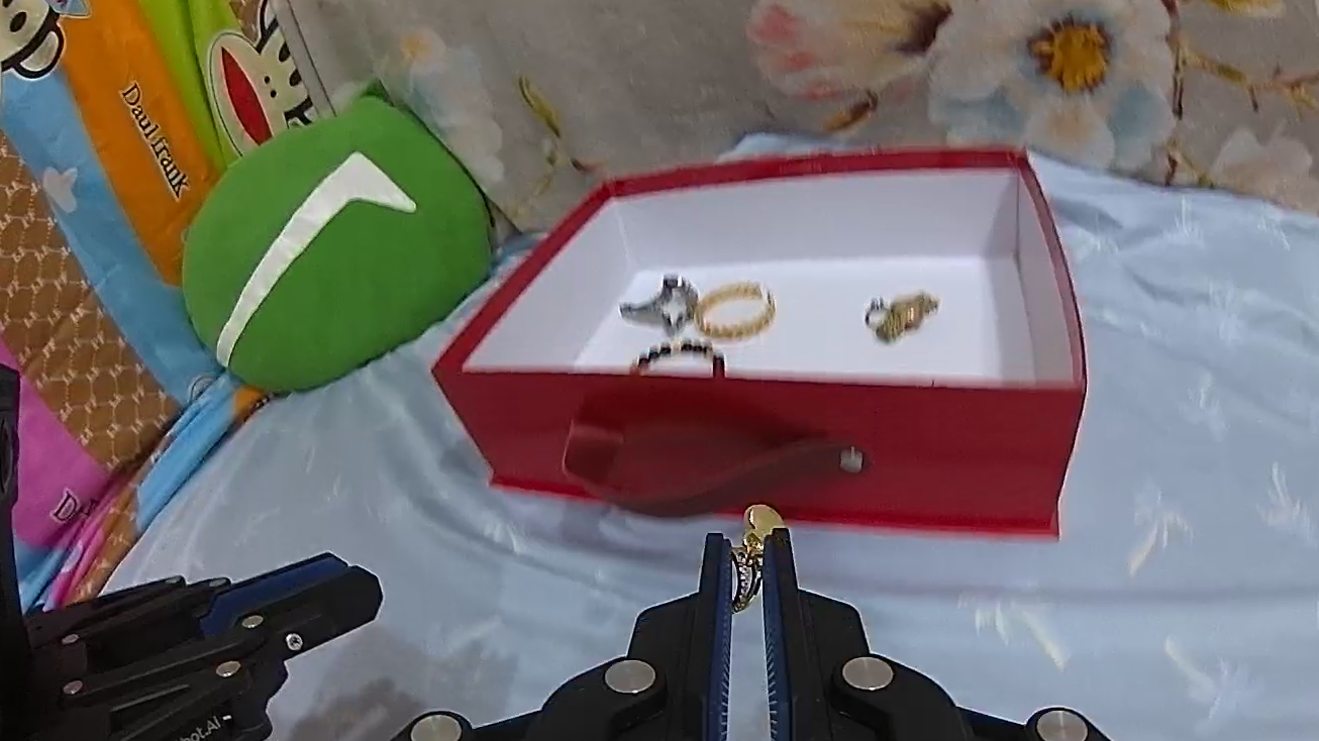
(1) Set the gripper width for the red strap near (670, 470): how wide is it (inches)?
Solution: 1.6
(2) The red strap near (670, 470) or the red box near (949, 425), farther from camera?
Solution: red strap
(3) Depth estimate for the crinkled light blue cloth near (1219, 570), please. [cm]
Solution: 22.3
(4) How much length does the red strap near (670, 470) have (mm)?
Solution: 122
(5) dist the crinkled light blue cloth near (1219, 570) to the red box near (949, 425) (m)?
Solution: 0.157
